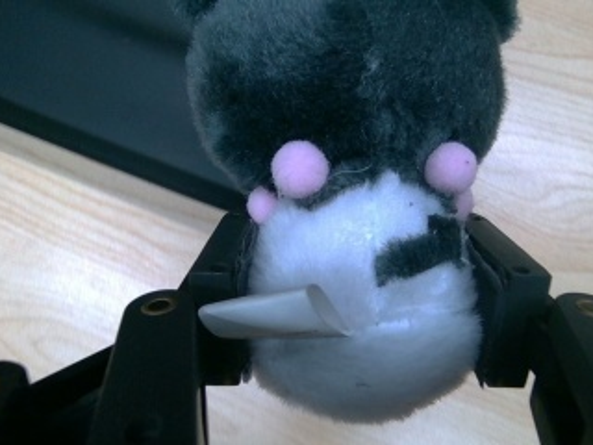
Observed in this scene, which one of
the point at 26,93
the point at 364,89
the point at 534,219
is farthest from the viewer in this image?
the point at 26,93

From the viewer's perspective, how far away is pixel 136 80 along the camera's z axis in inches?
7.74

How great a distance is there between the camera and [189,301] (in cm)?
7.3

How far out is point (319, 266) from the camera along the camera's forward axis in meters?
0.064

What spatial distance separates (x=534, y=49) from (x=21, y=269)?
0.267 meters

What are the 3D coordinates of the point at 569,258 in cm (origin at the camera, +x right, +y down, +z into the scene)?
(12.7, 1.7, 17.9)

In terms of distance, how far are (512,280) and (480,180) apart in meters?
0.128

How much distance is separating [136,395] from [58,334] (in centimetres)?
17.5

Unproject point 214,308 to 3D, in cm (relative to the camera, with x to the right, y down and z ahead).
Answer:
(-1.4, 1.5, 6.9)

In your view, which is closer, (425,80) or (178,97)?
(425,80)

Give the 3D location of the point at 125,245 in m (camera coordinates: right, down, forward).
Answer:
(-0.081, 0.011, 0.195)

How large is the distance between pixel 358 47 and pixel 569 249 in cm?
17.2

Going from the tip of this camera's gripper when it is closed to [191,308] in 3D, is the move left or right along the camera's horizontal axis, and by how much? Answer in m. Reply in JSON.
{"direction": "left", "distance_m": 0.033}

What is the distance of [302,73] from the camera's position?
0.199 feet

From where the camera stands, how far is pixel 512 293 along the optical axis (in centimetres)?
6.9

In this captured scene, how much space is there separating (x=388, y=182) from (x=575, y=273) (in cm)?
16.6

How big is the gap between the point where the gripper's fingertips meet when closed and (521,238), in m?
0.113

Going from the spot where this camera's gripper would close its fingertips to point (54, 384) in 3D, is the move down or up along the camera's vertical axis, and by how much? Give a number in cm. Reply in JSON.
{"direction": "down", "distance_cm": 1.9}

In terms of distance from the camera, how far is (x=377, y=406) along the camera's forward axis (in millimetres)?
66

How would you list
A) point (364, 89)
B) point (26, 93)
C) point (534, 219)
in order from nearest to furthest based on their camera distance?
point (364, 89) < point (534, 219) < point (26, 93)

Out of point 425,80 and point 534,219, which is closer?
point 425,80

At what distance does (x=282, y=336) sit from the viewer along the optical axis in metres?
0.067

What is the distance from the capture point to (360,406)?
67 millimetres

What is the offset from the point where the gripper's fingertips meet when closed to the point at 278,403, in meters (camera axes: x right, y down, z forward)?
(-0.023, 0.077, 0.074)

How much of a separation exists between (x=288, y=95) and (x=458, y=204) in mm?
34

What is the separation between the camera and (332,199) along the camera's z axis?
6.3 cm

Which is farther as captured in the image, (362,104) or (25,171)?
(25,171)
